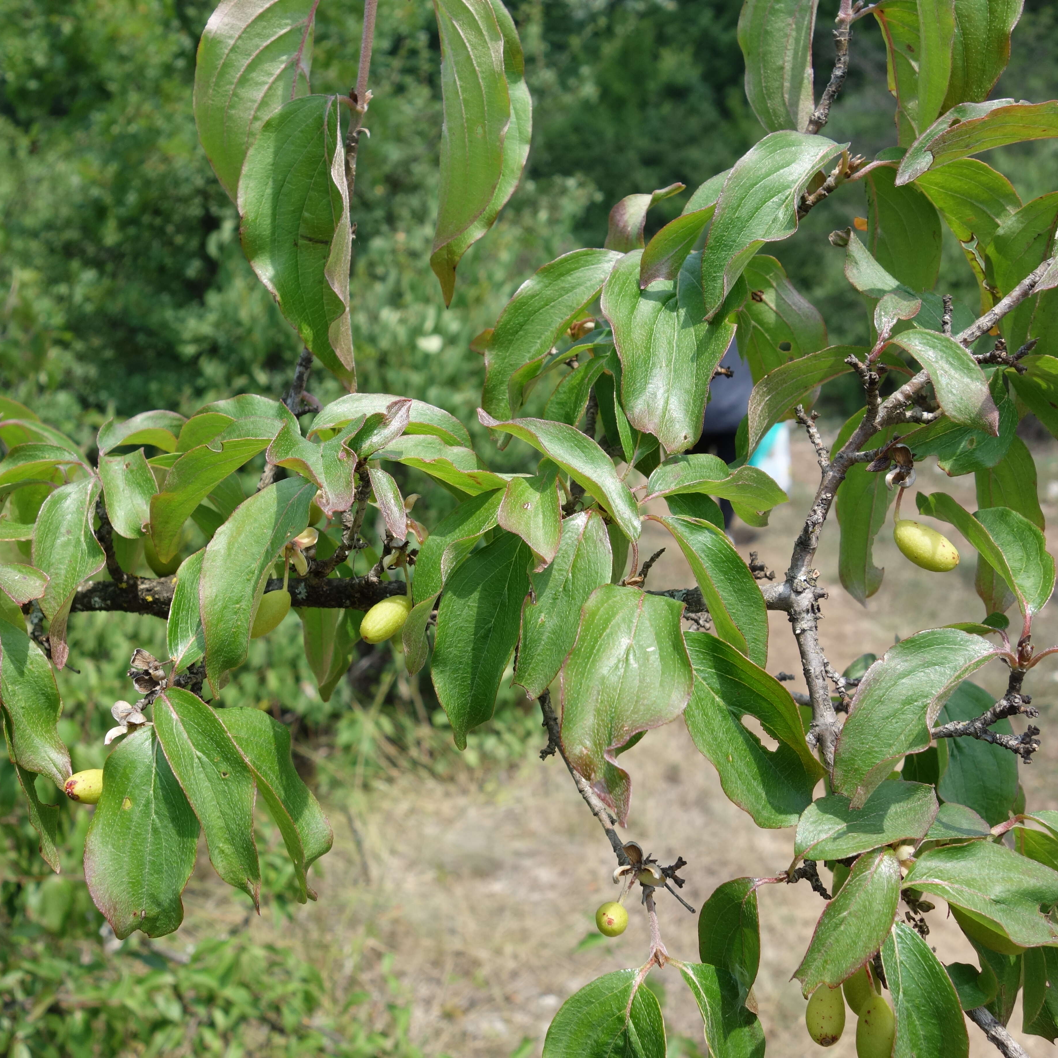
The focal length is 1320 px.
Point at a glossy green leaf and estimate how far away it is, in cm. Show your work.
Position in the image: (301, 226)
Endpoints: (288, 102), (349, 387)
Span in the image = √((349 - 288)² + (387 - 102)²) = 291 px
Actual span ≈ 8.5 cm
Depth = focal length × actual span / span in the image = 1320 × 8.5 / 291 = 38.6 cm
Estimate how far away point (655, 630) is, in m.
0.370
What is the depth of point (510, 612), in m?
0.380
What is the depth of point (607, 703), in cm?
36.8
